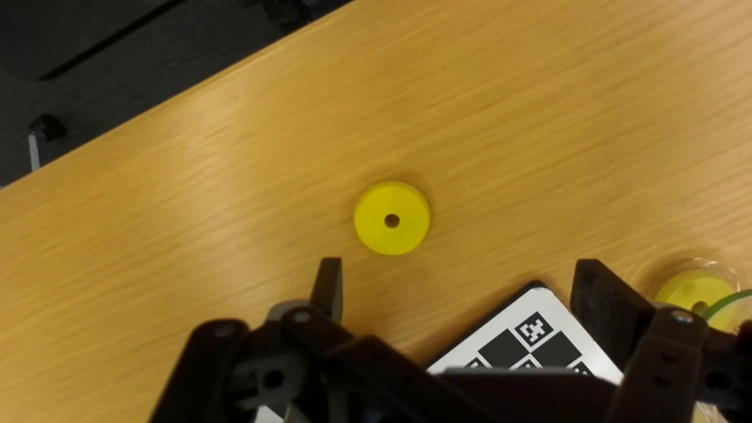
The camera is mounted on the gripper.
The scene depth at the yellow circle located at column 377, row 218 is 20cm.
In reality, the yellow circle located at column 377, row 218 is 4cm wide.
